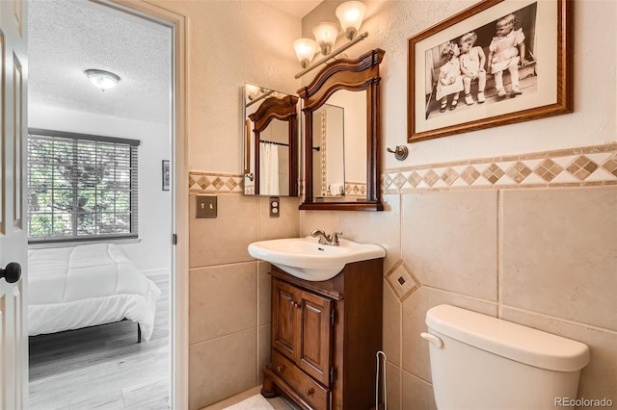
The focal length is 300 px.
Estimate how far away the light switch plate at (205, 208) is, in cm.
165.6
